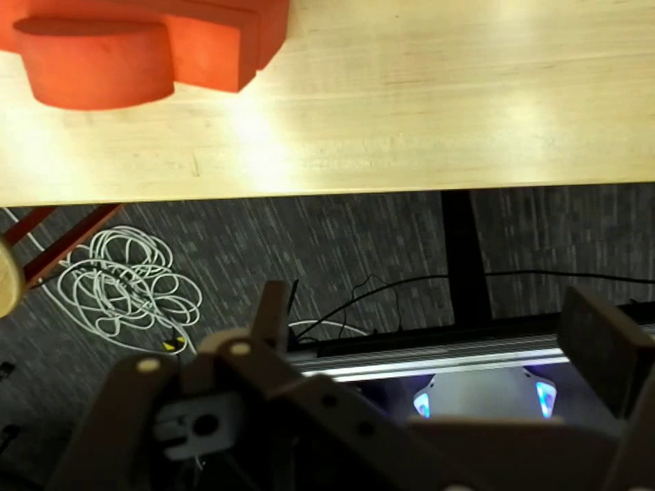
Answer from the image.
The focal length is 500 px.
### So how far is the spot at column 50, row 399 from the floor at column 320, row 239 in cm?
167.2

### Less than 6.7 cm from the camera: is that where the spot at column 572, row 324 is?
No

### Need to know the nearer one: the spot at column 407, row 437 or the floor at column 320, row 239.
spot at column 407, row 437

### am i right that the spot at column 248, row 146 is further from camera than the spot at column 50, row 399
No

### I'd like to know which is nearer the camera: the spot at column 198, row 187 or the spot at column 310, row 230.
spot at column 198, row 187

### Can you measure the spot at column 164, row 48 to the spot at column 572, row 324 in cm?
23.3

